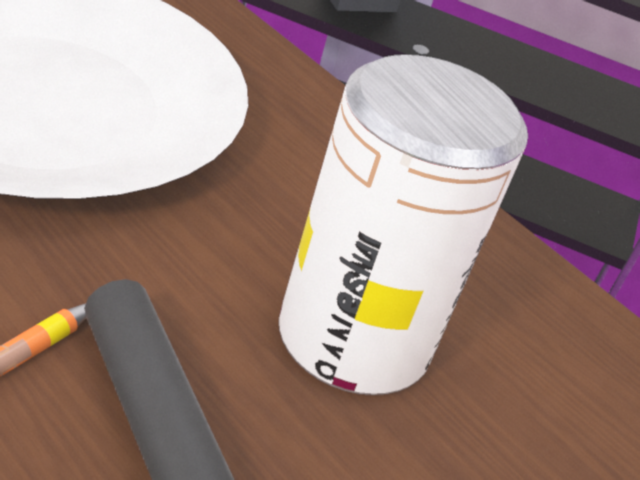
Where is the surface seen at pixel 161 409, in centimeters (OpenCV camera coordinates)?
(-5.4, 5.8, 34.3)

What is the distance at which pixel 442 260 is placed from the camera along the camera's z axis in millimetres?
356

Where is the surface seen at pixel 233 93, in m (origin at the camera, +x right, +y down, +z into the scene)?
(-0.044, -0.074, 0.511)

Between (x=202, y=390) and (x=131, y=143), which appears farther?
(x=131, y=143)

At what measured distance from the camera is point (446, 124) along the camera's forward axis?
338 millimetres

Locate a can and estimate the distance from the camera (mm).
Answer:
[397, 220], 343 mm

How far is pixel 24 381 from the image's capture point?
0.37 meters

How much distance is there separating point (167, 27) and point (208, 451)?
29.0cm

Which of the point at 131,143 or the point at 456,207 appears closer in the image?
the point at 456,207

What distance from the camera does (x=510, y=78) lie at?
4.602ft

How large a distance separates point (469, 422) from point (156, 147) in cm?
19.8

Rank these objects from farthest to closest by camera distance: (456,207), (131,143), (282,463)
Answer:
(131,143), (282,463), (456,207)

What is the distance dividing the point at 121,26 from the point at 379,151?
10.63 inches

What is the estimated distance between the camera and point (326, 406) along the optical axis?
0.40m

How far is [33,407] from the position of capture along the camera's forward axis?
36.2cm

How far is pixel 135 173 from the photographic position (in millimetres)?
454

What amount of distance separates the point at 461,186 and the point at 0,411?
0.591 ft

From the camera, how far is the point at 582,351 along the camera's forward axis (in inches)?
17.90
